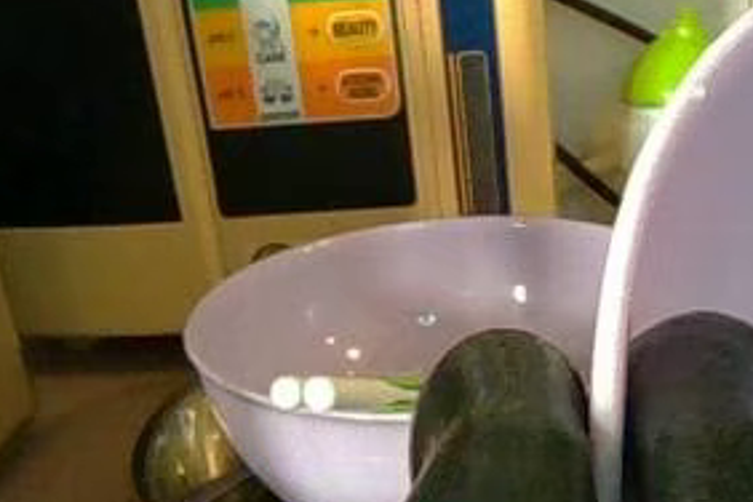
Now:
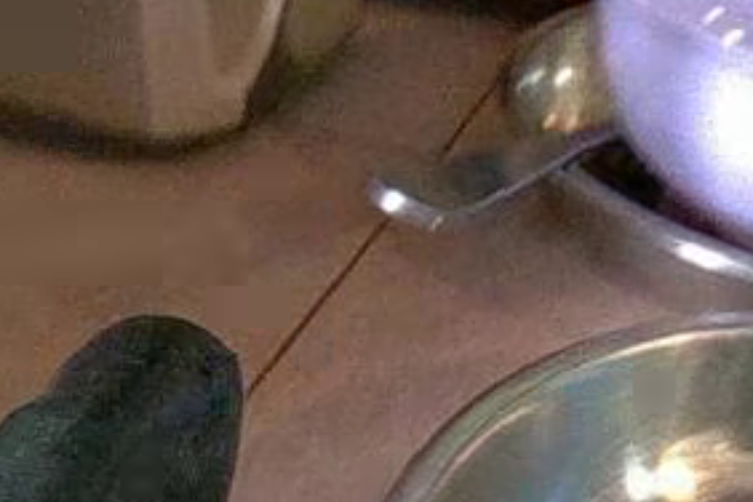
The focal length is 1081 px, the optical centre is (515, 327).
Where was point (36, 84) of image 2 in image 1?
out of view
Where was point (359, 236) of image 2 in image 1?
out of view
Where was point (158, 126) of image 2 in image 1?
out of view
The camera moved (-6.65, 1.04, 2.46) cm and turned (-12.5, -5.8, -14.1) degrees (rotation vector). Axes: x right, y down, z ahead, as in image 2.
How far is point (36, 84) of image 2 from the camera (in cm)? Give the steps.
In image 1: out of view, so can't triangulate
Depth ≈ 27.1 cm
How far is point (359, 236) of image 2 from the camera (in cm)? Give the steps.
In image 1: out of view, so can't triangulate
Depth ≈ 26.8 cm
